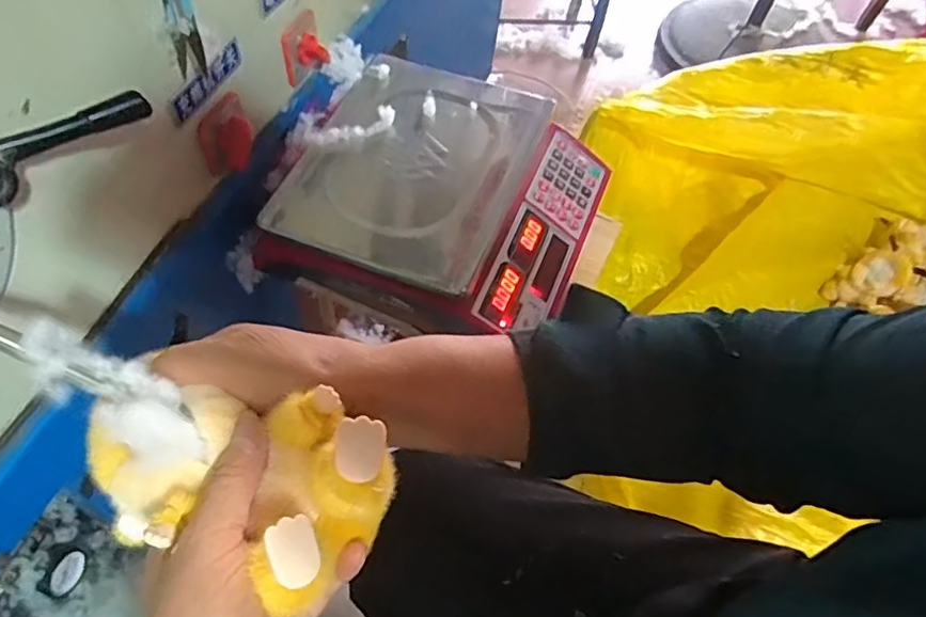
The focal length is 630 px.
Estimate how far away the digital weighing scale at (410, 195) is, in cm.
69.9
